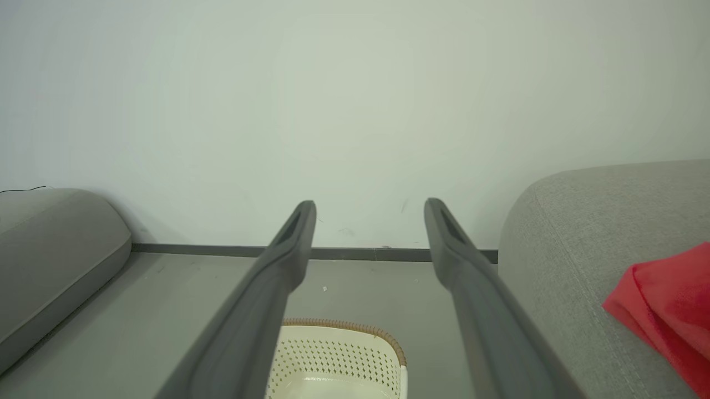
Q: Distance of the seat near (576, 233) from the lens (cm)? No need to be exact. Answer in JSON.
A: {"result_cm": 30}
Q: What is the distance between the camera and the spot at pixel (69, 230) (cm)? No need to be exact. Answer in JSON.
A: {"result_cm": 78}
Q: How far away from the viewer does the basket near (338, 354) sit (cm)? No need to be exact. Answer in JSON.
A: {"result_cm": 50}
